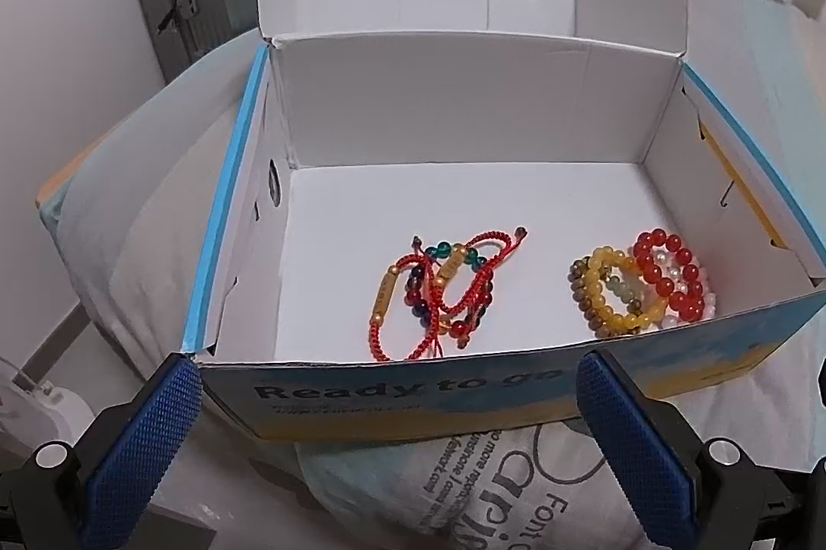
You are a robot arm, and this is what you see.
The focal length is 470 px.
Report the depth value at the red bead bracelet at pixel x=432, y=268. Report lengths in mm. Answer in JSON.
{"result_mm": 298}
